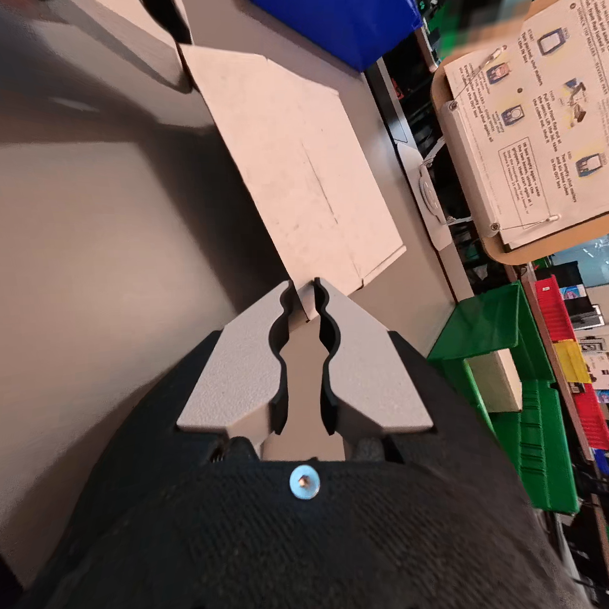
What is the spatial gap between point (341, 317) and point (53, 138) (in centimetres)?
15.7

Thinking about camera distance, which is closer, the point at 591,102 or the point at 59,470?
the point at 59,470

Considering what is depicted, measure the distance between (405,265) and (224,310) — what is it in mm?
308

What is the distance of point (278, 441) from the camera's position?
164 millimetres

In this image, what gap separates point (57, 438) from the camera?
0.321ft

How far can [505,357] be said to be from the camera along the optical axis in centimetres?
44.1

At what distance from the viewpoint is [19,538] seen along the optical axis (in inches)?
3.39

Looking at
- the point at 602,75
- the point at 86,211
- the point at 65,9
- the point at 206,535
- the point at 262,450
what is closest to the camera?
the point at 206,535

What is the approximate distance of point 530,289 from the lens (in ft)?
4.62

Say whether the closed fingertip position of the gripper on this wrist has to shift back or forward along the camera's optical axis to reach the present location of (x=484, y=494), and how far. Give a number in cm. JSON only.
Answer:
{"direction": "back", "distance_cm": 10.1}

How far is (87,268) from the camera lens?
0.384 ft

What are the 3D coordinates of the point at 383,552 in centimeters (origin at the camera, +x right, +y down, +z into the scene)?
(1.3, 4.0, 4.1)

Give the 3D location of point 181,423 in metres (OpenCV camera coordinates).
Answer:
(-0.031, 0.030, 0.064)

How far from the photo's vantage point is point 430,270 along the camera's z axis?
454 mm

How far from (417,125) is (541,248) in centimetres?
173.8

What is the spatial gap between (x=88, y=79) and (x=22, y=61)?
25 mm

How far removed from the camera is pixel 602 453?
370.3cm

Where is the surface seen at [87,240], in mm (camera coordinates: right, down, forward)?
(-102, -30, 120)

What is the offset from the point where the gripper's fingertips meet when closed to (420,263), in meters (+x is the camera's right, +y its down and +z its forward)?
(0.194, -0.055, 0.276)

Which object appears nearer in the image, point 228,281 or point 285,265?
point 285,265

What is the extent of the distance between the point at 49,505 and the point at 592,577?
4208 mm

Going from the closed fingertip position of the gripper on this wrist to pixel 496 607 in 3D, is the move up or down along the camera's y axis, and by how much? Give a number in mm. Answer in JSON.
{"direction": "down", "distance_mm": 58}

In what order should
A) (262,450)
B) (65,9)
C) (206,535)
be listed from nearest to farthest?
(206,535) → (65,9) → (262,450)

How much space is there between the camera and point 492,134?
383 millimetres

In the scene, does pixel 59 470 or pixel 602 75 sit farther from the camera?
pixel 602 75

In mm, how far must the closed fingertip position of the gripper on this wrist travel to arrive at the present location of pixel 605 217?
513

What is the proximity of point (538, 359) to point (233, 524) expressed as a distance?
2.114ft
